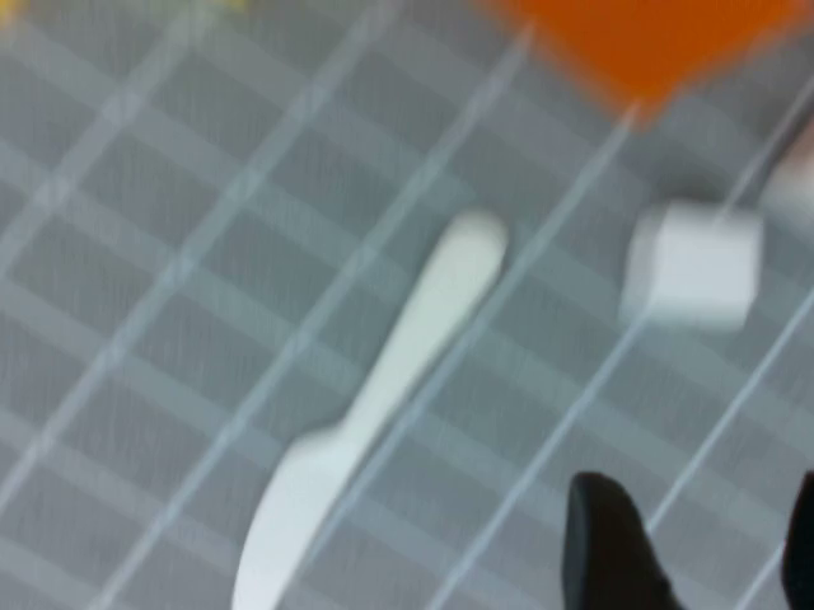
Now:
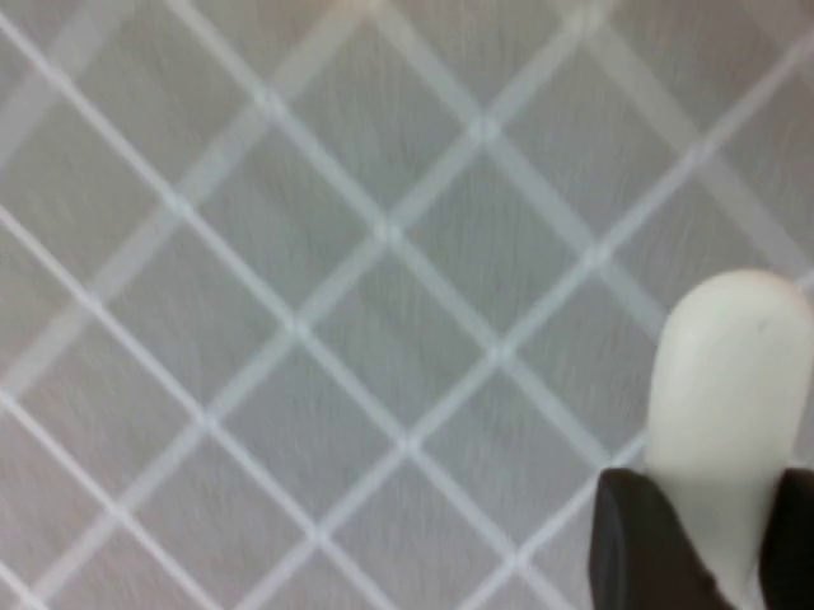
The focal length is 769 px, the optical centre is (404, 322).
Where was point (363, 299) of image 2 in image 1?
[44, 257]
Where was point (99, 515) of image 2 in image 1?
out of view
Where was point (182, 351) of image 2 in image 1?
out of view
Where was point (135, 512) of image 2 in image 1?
out of view
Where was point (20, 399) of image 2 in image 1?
out of view
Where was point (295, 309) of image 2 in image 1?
out of view
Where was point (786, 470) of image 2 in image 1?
on the gripper
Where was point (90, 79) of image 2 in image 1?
out of view
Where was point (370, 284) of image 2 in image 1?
[49, 242]
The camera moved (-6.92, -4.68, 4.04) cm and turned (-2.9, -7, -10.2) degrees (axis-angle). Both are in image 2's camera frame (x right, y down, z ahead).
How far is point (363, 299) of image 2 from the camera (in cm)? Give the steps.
In image 1: (44, 257)
Lens distortion: small
Without the rotation = (44, 257) rotated by (2.9, 7, 10.2) degrees = (170, 169)
Shift in x = 170 - 363 = -193 px
Pixels from centre = 170 - 404 = -234 px
Depth = (focal length * move right - pixels from centre * move ahead) / shift = (769 * (-6.92) - (-234) * 4.04) / (-193) = (-5321.48 - (-945.36)) / (-193) = -4376.12 / (-193) = 22.7 cm
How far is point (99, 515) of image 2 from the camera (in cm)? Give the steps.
In image 1: out of view, so can't triangulate
Depth ~ 24.1 cm
